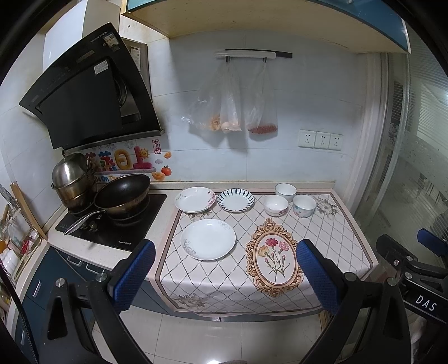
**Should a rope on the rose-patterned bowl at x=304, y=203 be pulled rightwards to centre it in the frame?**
No

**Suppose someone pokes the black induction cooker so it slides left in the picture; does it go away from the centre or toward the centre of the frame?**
Away from the centre

